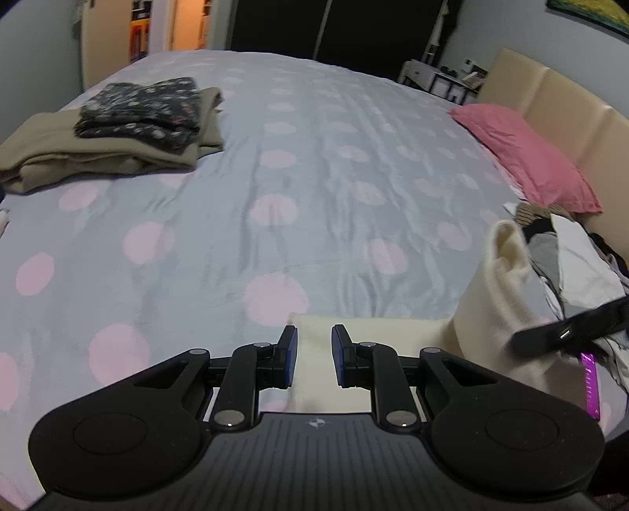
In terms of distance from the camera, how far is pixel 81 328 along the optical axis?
0.774ft

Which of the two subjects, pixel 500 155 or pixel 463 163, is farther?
pixel 500 155

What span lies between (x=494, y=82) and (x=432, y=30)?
93.1 centimetres

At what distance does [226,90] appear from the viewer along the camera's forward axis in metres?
0.73

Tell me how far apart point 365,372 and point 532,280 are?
1.887 feet

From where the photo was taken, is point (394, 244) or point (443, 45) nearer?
point (394, 244)

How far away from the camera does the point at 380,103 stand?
953 mm

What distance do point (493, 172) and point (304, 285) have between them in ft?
2.76

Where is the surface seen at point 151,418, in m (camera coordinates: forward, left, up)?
(0.055, 0.040, -0.037)

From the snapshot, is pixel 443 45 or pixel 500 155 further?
pixel 443 45

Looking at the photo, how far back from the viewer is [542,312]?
1.419ft

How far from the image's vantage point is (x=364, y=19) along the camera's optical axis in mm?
1658

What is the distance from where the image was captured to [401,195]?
1.777ft

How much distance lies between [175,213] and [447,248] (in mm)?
432

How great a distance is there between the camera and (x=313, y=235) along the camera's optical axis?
40.3 centimetres

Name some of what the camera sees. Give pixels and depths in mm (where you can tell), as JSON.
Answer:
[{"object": "pink pillow", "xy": [527, 153], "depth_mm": 803}, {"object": "cream headboard", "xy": [558, 102]}, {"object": "pale grey bedspread", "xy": [314, 165], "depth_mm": 529}]

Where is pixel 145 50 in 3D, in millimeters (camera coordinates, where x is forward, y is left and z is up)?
(2349, 2044, 2558)

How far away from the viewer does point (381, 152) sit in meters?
0.65
